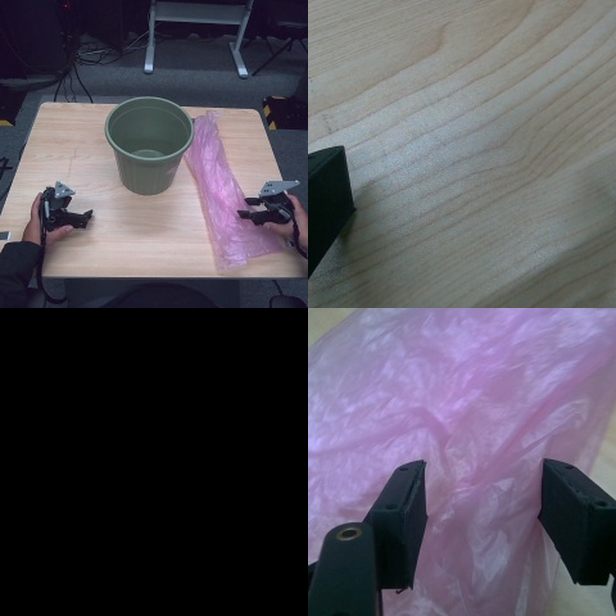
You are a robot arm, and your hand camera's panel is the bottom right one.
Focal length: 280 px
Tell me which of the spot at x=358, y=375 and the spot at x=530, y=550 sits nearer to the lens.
the spot at x=530, y=550
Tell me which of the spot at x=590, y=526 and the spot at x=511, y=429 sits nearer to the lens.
the spot at x=590, y=526
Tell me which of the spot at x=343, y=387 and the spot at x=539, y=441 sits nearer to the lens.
the spot at x=539, y=441
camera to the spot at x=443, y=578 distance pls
8.7 cm
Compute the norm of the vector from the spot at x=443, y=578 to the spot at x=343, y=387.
9.3 cm
